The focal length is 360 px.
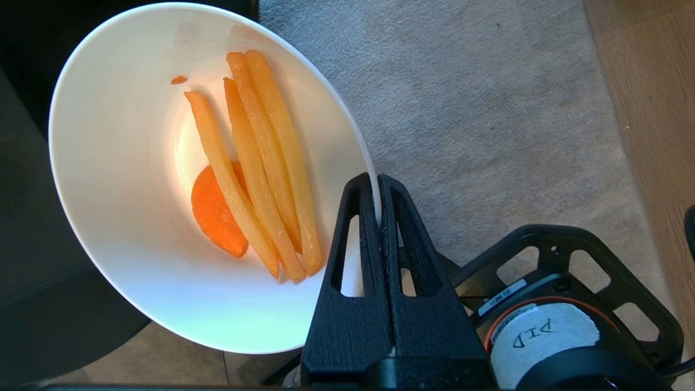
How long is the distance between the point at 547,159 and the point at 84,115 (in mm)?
770

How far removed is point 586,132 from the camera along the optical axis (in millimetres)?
693

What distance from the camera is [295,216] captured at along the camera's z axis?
0.473 ft

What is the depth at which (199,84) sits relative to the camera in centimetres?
15.1

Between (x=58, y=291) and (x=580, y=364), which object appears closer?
(x=580, y=364)

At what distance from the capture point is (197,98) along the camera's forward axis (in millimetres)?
151

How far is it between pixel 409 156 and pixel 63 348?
63.8cm

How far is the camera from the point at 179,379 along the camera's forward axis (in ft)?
3.211

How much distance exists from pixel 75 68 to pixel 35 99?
331mm

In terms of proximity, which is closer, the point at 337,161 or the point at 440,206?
the point at 337,161

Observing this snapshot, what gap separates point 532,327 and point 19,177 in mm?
505

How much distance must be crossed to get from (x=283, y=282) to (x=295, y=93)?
3.19 inches

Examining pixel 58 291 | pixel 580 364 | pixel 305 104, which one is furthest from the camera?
pixel 58 291

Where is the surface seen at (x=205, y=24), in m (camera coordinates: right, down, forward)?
(-0.046, -0.055, 0.115)

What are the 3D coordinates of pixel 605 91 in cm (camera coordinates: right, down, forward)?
(48.9, -19.7, 67.0)

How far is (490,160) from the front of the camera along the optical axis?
0.731m

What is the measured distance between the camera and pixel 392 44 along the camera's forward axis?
704 millimetres

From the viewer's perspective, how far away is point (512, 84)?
2.267 ft

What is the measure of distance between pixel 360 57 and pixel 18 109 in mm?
544

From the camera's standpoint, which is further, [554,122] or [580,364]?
[554,122]

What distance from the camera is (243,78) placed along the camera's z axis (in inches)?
5.35

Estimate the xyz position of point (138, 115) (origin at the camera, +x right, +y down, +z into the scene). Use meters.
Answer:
(-0.087, -0.033, 0.148)

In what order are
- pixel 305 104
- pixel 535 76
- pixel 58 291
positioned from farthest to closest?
pixel 535 76, pixel 58 291, pixel 305 104
